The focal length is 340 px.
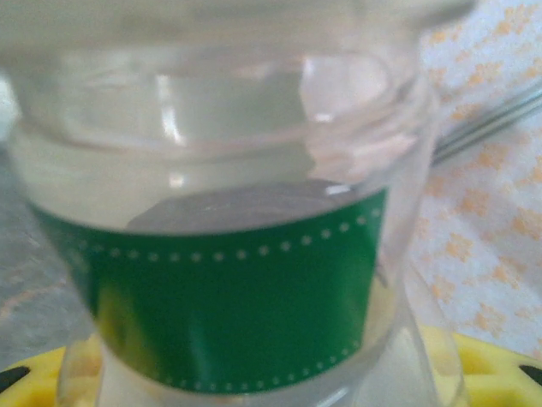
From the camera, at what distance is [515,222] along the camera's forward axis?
1.991ft

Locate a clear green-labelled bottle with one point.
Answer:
(229,254)

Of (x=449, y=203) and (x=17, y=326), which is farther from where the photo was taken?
(x=449, y=203)

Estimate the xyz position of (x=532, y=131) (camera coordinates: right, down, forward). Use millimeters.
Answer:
(476, -131, 614)

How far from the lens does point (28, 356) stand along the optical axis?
0.293 metres

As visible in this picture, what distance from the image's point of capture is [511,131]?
0.637 m

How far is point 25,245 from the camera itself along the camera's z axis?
32.7 centimetres

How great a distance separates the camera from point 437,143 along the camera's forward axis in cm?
71.1

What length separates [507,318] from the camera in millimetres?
589

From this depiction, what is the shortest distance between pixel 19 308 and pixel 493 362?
0.369m

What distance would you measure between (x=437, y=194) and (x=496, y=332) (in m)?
0.281

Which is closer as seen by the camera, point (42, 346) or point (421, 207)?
point (42, 346)

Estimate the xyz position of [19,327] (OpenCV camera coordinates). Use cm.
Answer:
(-22.6, 11.2, 29.7)

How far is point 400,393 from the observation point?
0.062m

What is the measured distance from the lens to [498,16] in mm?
459

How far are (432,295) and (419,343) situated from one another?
70.8cm

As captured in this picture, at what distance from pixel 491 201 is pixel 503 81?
0.217 metres

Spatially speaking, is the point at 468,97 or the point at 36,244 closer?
the point at 36,244
